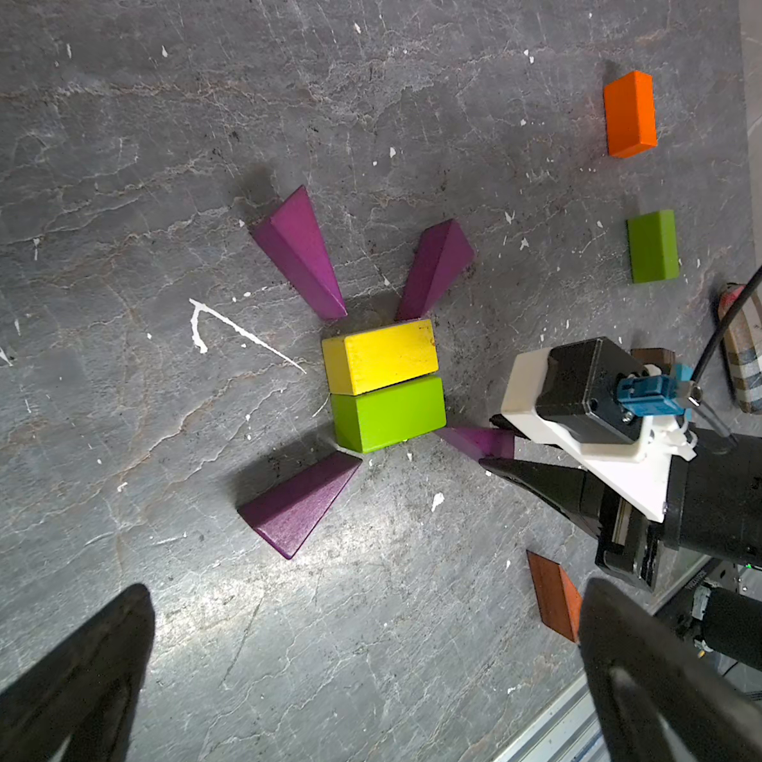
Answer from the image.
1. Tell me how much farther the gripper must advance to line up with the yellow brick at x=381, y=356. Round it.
Approximately 15 cm.
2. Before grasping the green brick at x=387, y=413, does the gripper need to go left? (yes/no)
No.
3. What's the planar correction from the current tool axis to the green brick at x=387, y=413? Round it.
Right: 1 cm / down: 4 cm.
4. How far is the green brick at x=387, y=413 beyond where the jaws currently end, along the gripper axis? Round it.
Approximately 14 cm.
